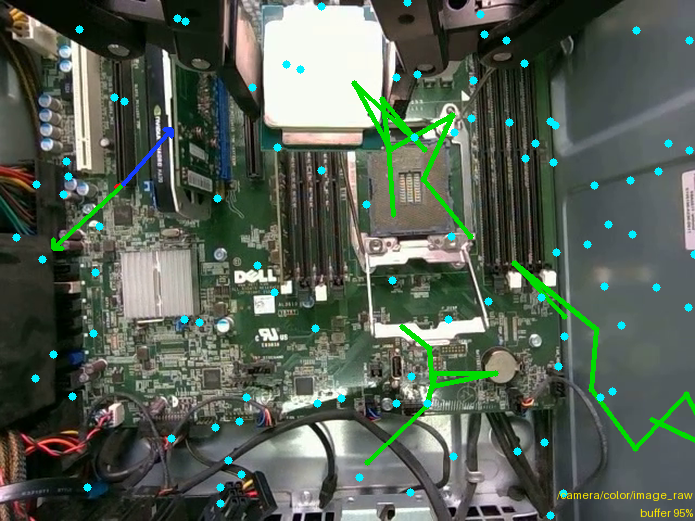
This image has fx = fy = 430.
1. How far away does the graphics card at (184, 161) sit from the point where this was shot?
about 20.7 centimeters
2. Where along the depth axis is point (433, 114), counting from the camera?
about 26.8 centimeters
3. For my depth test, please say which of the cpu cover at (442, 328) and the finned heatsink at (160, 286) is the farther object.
the finned heatsink
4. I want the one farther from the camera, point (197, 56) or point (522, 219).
point (522, 219)
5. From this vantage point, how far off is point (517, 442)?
about 27.9 centimeters
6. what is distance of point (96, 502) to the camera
about 22.9 centimeters
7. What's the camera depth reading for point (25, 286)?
about 22.6 centimeters
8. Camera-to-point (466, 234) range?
about 26.5 centimeters
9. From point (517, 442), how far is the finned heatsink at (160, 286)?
about 24.9 centimeters
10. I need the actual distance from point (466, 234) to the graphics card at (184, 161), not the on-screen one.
about 16.6 centimeters
